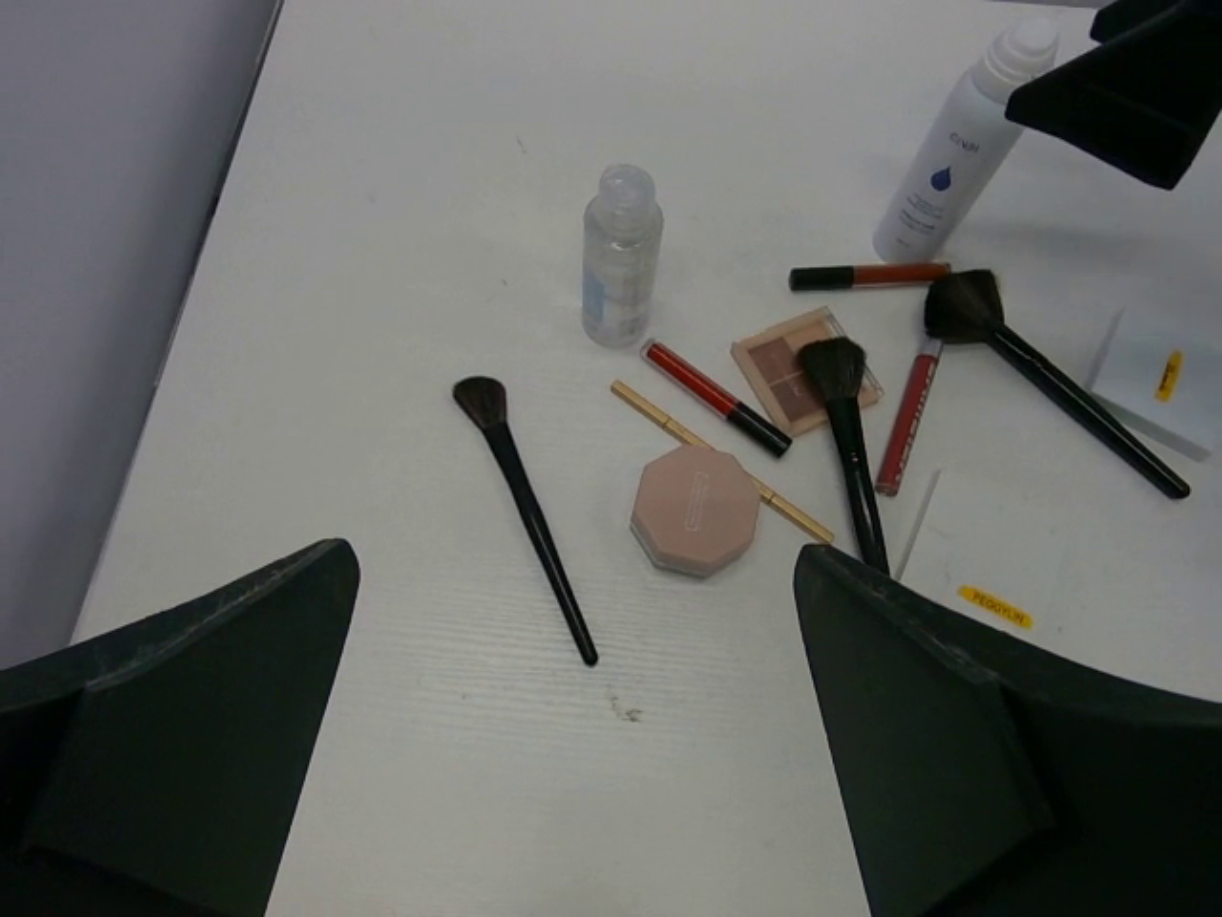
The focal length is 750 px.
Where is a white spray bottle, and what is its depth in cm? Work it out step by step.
Location: (969, 142)
Edge pixels: (936, 122), (1003, 160)
Size in pixels = sqrt((1003 - 936)^2 + (160 - 122)^2) = 77 px
Actual size ≈ 4.1 cm
Depth = focal length * actual size / size in pixels = 750 * 4.1 / 77 = 39.9 cm
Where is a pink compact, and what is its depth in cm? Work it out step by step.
Location: (697, 501)
Edge pixels: (682, 571), (710, 450)
Size in pixels = sqrt((710 - 682)^2 + (571 - 450)^2) = 124 px
Actual size ≈ 6.5 cm
Depth = focal length * actual size / size in pixels = 750 * 6.5 / 124 = 39.3 cm
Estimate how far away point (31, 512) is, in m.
0.384
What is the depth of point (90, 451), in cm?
41.7
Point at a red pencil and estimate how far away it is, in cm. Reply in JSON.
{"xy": [919, 386], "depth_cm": 43.3}
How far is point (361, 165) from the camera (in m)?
0.498
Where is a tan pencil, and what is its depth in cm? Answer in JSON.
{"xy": [638, 402], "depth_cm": 43.0}
